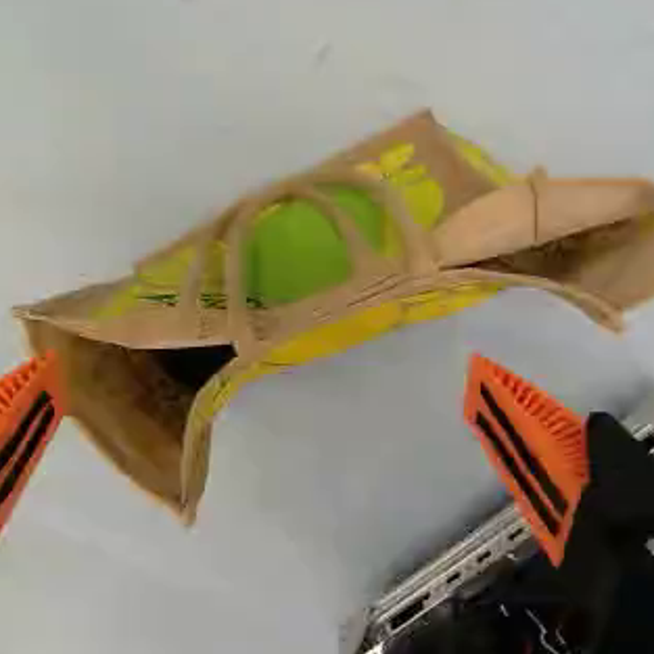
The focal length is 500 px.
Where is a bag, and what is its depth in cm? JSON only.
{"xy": [402, 230], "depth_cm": 37.5}
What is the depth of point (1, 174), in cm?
65.0
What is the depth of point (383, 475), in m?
0.699
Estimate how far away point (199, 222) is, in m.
0.648
